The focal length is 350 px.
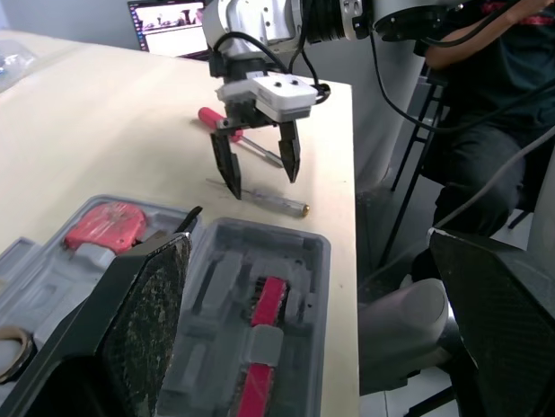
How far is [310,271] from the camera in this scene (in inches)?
12.24

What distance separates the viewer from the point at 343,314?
29.2cm

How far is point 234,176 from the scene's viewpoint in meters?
0.367

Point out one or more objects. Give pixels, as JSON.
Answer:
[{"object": "seated person", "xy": [494, 83]}]

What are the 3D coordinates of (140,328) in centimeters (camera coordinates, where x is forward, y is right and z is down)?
(6.8, -2.6, 2.3)

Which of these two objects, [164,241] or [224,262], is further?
[224,262]

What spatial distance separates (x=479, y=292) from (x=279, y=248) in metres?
0.260

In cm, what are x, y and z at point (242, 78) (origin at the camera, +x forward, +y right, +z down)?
(31.4, -3.1, -11.5)

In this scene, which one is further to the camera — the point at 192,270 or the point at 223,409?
the point at 192,270

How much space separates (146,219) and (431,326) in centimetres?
31.5

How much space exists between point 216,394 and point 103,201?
223mm

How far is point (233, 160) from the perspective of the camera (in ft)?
1.189

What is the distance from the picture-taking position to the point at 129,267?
71 mm

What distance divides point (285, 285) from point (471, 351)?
0.216m

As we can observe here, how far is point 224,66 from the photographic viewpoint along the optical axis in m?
0.320

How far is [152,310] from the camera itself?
7.3cm

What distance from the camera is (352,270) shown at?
33.2cm

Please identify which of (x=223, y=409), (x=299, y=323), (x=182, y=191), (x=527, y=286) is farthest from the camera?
(x=182, y=191)
